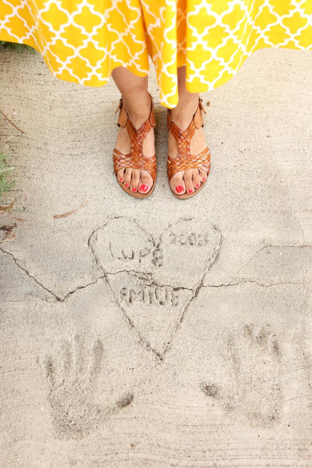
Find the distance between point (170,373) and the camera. The depth is 84.9 cm.
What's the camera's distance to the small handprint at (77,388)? Looks like 84.4 cm.
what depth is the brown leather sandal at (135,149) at Looks like 94.8 cm.
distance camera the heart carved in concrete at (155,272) Depth: 91.2 cm.
